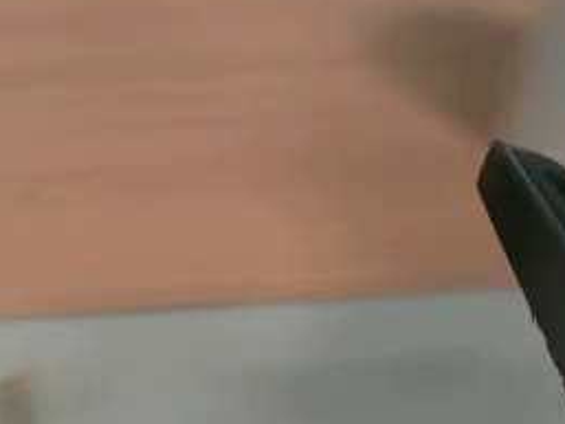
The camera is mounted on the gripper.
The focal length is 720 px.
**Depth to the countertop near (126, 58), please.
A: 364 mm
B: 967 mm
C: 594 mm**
C: 594 mm

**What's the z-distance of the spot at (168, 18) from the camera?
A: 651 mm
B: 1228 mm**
A: 651 mm

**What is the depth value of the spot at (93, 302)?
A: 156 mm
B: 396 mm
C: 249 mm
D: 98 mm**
B: 396 mm

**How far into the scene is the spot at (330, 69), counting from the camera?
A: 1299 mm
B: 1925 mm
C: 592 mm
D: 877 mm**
C: 592 mm

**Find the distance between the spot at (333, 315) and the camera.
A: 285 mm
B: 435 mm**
B: 435 mm

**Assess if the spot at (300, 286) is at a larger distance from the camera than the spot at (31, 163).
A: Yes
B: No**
B: No

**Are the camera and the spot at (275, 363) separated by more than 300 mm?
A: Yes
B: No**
A: Yes

